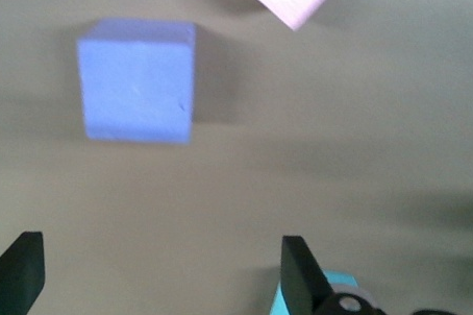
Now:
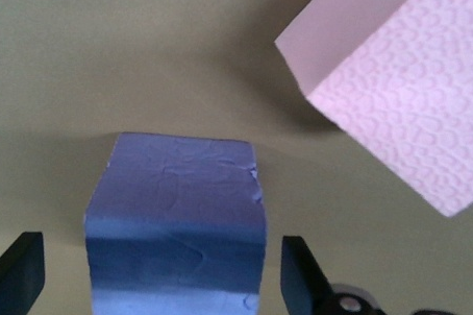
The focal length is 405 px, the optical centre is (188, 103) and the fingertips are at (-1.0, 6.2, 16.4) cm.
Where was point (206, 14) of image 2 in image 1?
out of view
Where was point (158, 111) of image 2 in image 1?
[128, 1]
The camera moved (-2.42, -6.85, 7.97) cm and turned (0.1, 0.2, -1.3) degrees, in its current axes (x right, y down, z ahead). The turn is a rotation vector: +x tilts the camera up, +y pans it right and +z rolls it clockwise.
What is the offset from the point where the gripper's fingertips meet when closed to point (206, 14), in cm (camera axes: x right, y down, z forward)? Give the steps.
Same point in image 1: out of view, so can't triangulate
Depth by eye ≈ 16.0 cm
Right of the camera = (x - centre x) × depth / focal length = (206 - 188) × 16.0 / 405 = 0.7 cm
Down from the camera = (y - centre y) × depth / focal length = (14 - 103) × 16.0 / 405 = -3.5 cm
From the fingertips = (right, down, depth) - fingertips = (0.7, -3.5, 16.0) - (-1.0, 6.2, 16.4) = (1.7, -9.7, -0.4) cm
Would the fingertips close on that exact spot? no
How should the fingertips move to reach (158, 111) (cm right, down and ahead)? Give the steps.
Same point in image 1: (128, 1)
Lens distortion: small
Without the rotation = (128, 1) rotated by (-0.1, -0.2, 1.3) degrees = (129, 0)
Parallax in y = 0 - 111 = -111 px
Pixels from centre = 0 - 103 = -103 px
Depth = (focal length × move down - pixels from centre × move ahead) / parallax = (405 × (-6.85) - (-103) × 7.97) / (-111) = (-2774.25 - (-820.91)) / (-111) = -1953.34 / (-111) = 17.6 cm
Right of the camera = (x - centre x) × depth / focal length = (158 - 188) × 17.6 / 405 = -1.3 cm
Down from the camera = (y - centre y) × depth / focal length = (111 - 103) × 17.6 / 405 = 0.3 cm
From the fingertips = (right, down, depth) - fingertips = (-1.3, 0.3, 17.6) - (-1.0, 6.2, 16.4) = (-0.3, -5.9, 1.2) cm
Would the fingertips close on that exact spot? no
